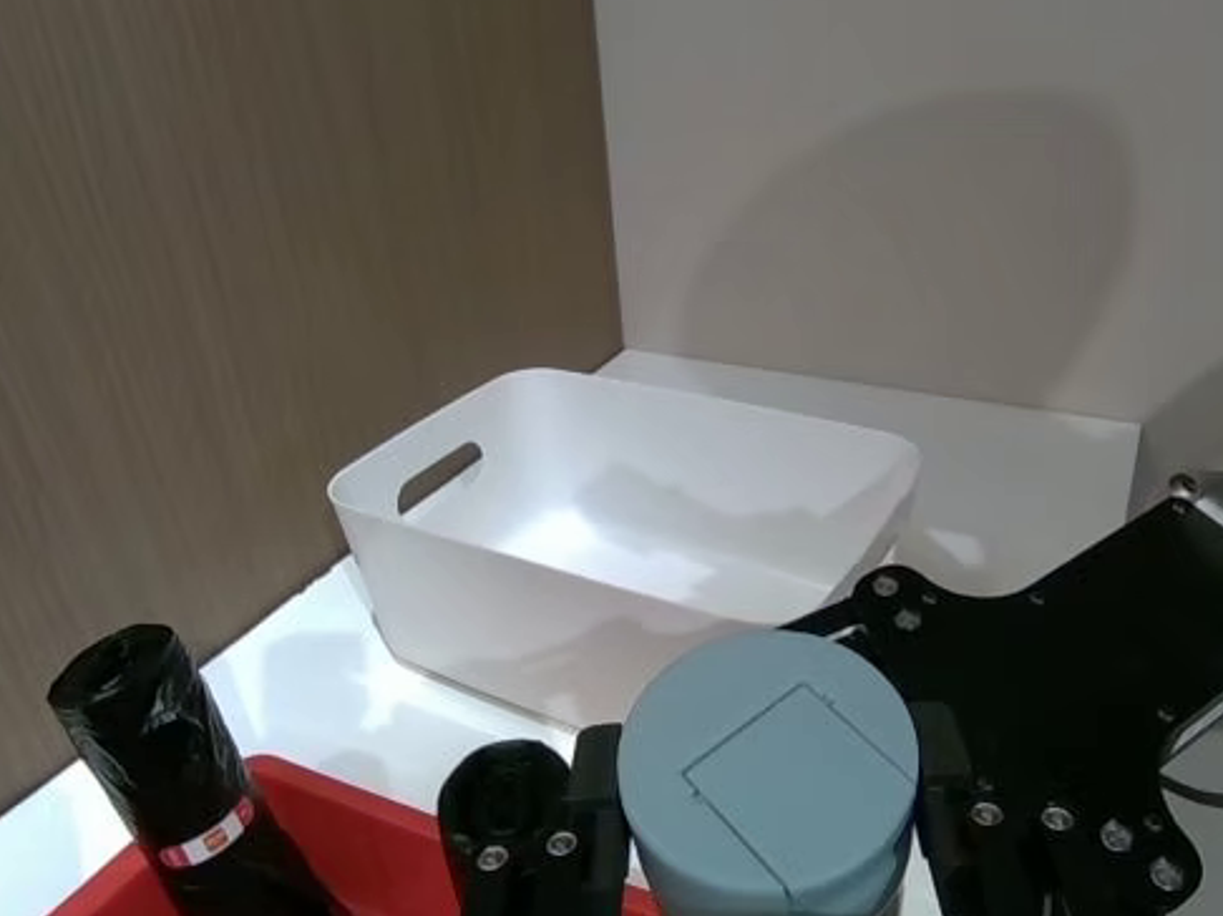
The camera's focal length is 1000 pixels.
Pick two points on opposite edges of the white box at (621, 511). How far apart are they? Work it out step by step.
Real span ≈ 27.7 cm
Edge pixels: (388, 644), (793, 415)
Span in pixels = √((793 - 388)² + (644 - 415)²) = 465 px
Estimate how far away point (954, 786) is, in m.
0.16
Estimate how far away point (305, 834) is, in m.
0.43
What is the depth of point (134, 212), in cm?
50.8
